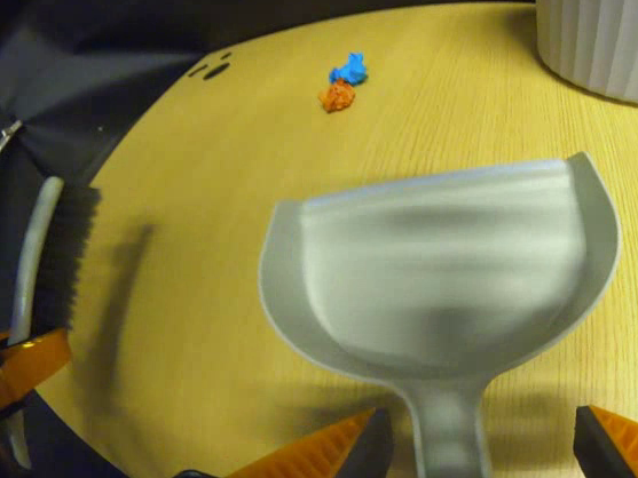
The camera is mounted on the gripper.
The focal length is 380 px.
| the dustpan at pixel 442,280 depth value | 7.7 in |
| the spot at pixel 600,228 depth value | 6.0 in |
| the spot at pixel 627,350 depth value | 5.0 in |
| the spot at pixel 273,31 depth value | 24.7 in |
